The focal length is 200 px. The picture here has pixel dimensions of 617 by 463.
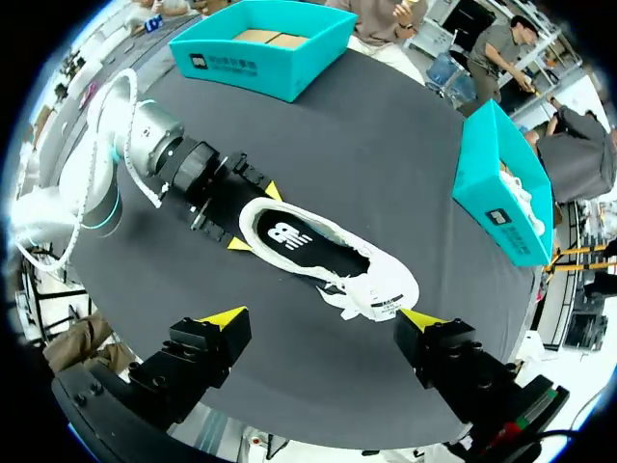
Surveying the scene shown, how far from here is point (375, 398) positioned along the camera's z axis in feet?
1.044

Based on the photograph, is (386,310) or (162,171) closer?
(162,171)

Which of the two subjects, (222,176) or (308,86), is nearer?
(222,176)

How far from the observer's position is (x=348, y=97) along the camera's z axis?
373 millimetres

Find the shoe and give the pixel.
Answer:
(370, 280)

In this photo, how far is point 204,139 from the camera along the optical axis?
319mm

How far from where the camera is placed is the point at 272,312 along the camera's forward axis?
31.0 centimetres

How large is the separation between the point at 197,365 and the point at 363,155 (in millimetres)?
389

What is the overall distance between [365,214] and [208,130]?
14.00 inches

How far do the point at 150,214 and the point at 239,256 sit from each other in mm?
216

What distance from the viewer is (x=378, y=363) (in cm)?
32.7

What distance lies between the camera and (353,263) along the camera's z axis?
326 millimetres

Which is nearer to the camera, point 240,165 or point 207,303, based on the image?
point 240,165

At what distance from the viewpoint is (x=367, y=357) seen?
326 mm

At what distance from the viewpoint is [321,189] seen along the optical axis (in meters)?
0.342

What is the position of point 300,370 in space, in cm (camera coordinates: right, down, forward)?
(-4.2, 23.9, 30.5)

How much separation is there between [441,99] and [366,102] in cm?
28.0

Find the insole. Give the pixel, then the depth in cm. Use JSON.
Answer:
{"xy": [299, 240], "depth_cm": 29.3}

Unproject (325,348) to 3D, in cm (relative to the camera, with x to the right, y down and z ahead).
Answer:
(0.3, 19.4, 31.6)
